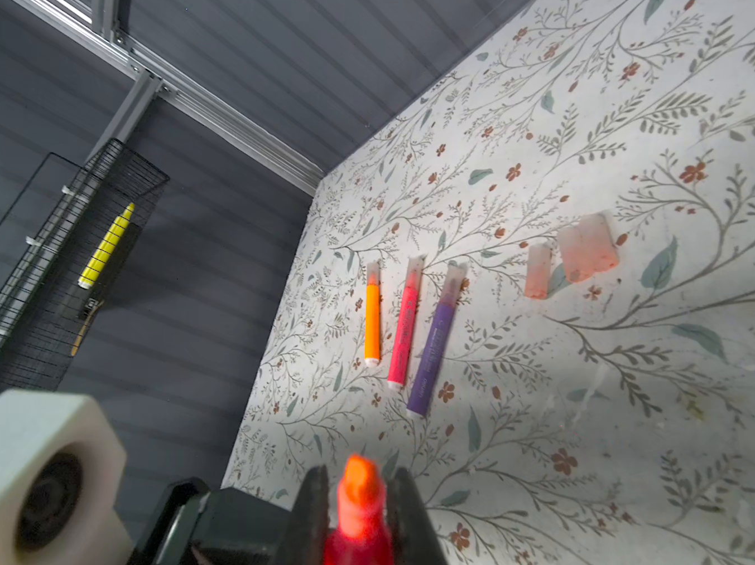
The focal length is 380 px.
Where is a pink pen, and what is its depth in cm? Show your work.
Location: (400, 352)
Edge pixels: (395, 389), (416, 257)
Size in the image = √((416 - 395)² + (389 - 257)²) = 134 px
Real size ≈ 13.3 cm
Distance from the camera = focal length × real size / size in the image = 380 × 13.3 / 134 = 37.7 cm
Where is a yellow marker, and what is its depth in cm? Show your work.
Location: (103, 252)
Edge pixels: (82, 287), (133, 203)
Size in the image = √((133 - 82)² + (287 - 203)²) = 98 px
Real size ≈ 12.3 cm
Distance from the camera = focal length × real size / size in the image = 380 × 12.3 / 98 = 47.7 cm
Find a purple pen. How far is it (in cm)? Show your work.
Location: (449, 296)
Edge pixels: (415, 413), (460, 266)
Size in the image = √((460 - 415)² + (413 - 266)²) = 154 px
Real size ≈ 13.0 cm
Distance from the camera = focal length × real size / size in the image = 380 × 13.0 / 154 = 32.1 cm
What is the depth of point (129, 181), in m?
0.66
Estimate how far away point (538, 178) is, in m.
0.33
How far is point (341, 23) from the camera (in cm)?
57.3
